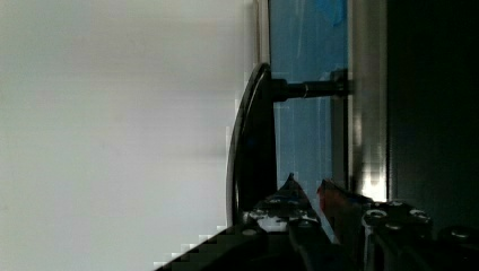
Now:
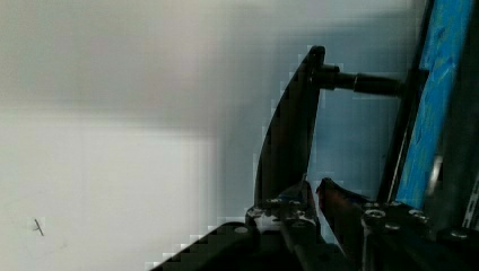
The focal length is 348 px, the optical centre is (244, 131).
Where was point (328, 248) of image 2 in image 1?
on the gripper
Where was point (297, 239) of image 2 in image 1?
on the gripper
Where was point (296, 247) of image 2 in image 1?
on the gripper
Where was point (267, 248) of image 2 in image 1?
on the gripper
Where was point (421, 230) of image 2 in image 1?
on the gripper
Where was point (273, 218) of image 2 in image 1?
on the gripper
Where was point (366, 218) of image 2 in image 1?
on the gripper
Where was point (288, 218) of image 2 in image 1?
on the gripper
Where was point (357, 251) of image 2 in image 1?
on the gripper
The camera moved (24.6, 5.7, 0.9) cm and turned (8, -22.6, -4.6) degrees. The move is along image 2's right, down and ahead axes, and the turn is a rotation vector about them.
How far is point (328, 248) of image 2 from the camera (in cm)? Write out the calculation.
Same point in image 1: it moves with the camera, so can't triangulate
Depth ≈ 8.9 cm
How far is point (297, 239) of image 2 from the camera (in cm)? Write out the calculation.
Same point in image 1: it moves with the camera, so can't triangulate
Depth ≈ 9.9 cm
